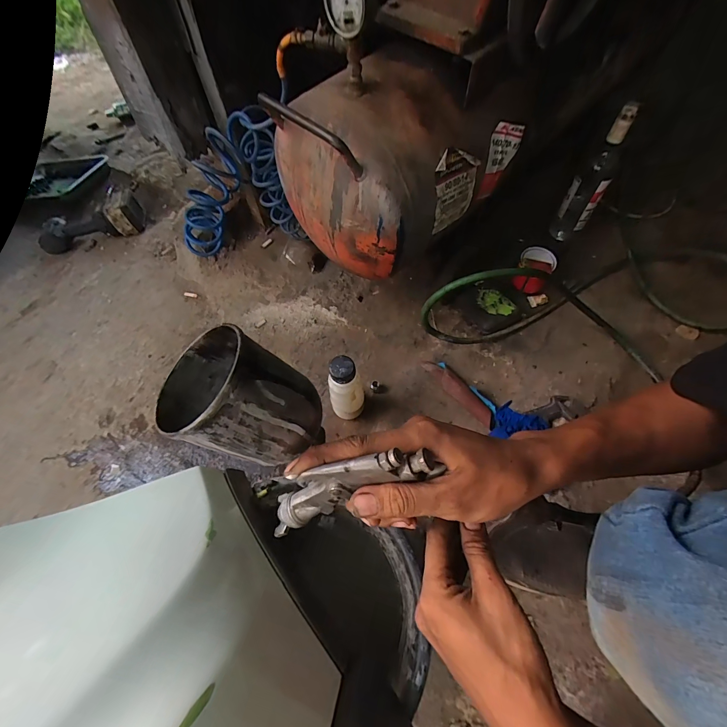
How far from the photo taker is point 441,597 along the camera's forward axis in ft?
0.822

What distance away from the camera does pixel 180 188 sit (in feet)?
3.561

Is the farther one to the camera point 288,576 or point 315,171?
point 315,171

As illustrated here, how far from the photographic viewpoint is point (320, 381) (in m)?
0.741

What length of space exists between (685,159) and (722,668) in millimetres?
1550

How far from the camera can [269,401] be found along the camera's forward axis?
0.714 feet

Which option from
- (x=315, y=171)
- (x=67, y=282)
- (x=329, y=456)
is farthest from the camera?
(x=67, y=282)

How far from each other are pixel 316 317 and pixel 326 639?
2.029ft

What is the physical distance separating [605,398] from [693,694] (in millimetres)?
611

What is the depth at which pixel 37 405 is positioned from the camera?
2.373 ft

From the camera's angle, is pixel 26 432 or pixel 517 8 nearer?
pixel 517 8

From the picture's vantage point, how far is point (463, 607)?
0.245 m

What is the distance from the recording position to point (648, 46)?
26.24 inches

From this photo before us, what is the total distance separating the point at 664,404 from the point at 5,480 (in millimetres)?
1022

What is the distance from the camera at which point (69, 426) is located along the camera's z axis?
0.701m

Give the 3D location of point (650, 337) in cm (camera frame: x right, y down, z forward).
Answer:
(59.1, -5.4, 71.1)

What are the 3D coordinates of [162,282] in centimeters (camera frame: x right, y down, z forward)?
(-53.2, -21.4, 91.2)

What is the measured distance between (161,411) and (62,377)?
0.756 metres

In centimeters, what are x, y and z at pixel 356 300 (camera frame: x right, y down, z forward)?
(-1.6, -15.0, 82.2)

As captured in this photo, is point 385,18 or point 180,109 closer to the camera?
point 385,18

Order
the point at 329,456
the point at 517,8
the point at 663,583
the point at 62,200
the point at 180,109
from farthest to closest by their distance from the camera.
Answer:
the point at 62,200, the point at 180,109, the point at 517,8, the point at 329,456, the point at 663,583

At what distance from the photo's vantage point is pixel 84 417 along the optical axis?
711 millimetres

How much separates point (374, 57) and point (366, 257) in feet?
0.906
